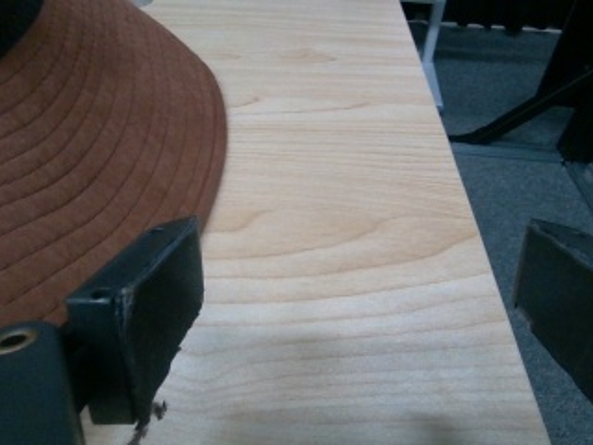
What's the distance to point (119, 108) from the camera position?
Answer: 188 mm
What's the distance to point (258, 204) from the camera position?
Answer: 180 mm
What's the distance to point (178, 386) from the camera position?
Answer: 123 mm
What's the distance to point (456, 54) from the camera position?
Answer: 1739 mm
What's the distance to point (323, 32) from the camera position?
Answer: 323 mm
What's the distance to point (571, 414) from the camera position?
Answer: 713 mm
